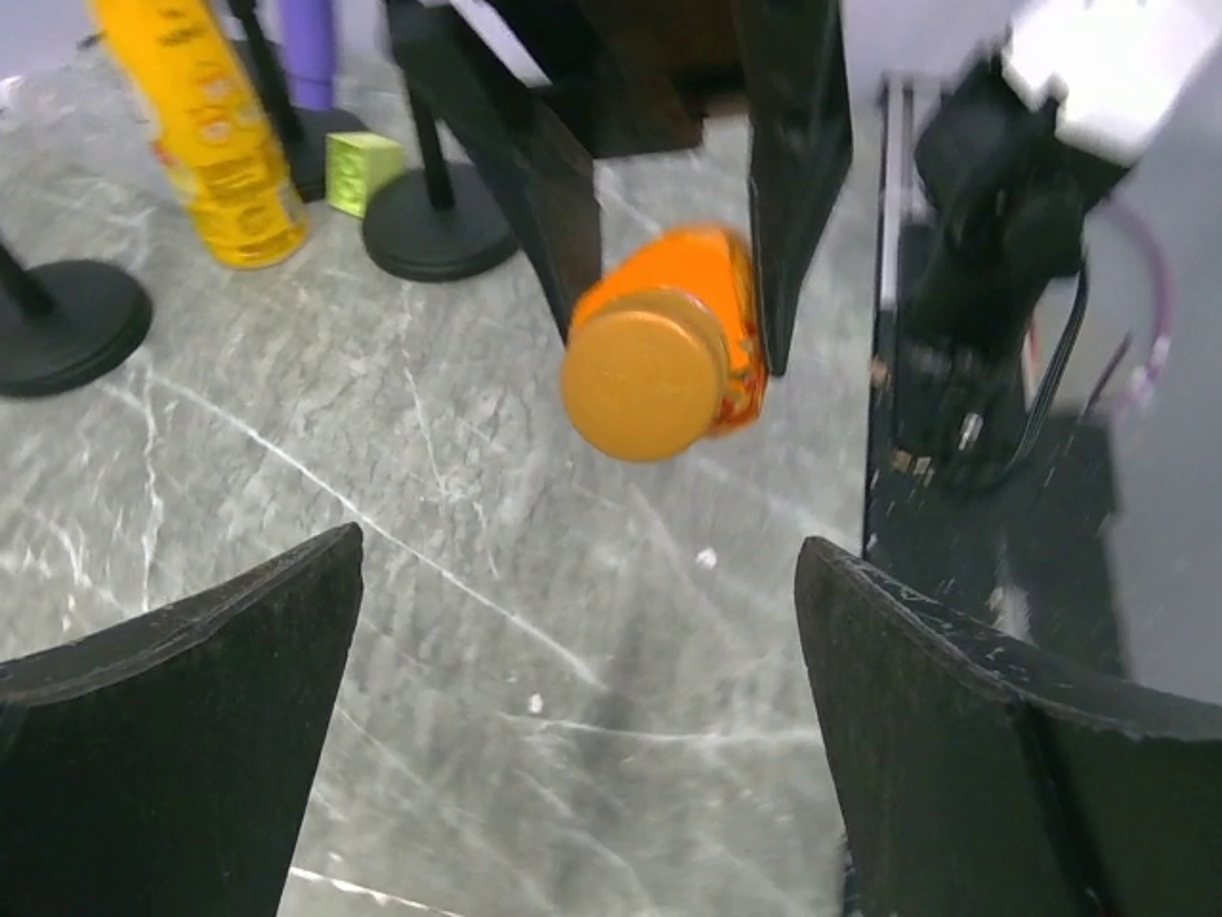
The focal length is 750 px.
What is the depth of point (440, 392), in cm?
42.6
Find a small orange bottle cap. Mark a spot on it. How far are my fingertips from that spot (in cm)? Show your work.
Where the fingertips would meet: at (578, 552), depth ≈ 14.9 cm
Small orange bottle cap: at (646, 363), depth ≈ 17.6 cm
Forward = object depth - fingertip depth = 17.6 - 14.9 = 2.7 cm
Right of the fingertips ≈ 1.5 cm
Down from the fingertips ≈ -4.1 cm
Distance = sqrt(forward^2 + right^2 + down^2) = sqrt(2.7^2 + 1.5^2 + (-4.1)^2) = 5.1 cm
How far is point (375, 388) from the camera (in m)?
0.43
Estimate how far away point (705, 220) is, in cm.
51.4
